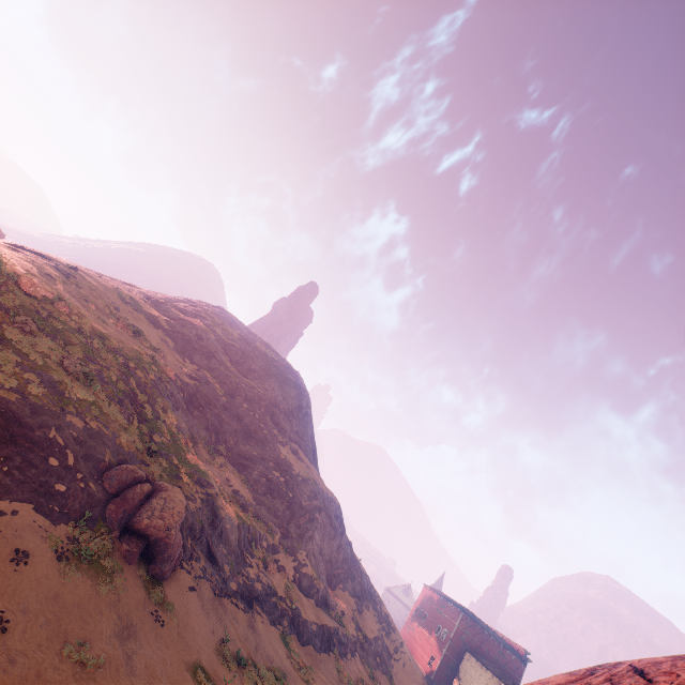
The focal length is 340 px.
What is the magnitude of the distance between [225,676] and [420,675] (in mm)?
39127

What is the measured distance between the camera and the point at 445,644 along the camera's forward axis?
174ft

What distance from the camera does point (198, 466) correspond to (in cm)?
2494

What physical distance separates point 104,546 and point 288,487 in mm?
24005

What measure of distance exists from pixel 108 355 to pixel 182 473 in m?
9.37

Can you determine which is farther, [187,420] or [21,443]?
[187,420]

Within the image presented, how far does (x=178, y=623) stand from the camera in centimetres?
1515

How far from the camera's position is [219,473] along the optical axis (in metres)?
29.9

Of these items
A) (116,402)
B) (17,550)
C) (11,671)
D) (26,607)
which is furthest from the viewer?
(116,402)

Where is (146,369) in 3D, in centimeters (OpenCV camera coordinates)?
(-1536, 213, 2678)

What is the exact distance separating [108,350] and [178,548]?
14.3 metres

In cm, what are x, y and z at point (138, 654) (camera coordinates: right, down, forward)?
(-718, 1099, 1206)

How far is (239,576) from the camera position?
22203 mm

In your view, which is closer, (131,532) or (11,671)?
(11,671)

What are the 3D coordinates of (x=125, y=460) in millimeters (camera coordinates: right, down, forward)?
(-11658, 6361, 18422)

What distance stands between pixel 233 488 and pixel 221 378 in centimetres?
1607

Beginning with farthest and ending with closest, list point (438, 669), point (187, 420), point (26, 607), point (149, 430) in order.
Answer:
1. point (438, 669)
2. point (187, 420)
3. point (149, 430)
4. point (26, 607)

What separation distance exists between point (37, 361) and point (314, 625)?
26170mm

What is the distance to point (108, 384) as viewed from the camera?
2117cm

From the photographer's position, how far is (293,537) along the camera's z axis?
32.8 meters

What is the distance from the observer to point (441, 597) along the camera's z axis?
6156 centimetres

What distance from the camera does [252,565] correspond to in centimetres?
2416

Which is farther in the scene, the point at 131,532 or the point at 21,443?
the point at 131,532
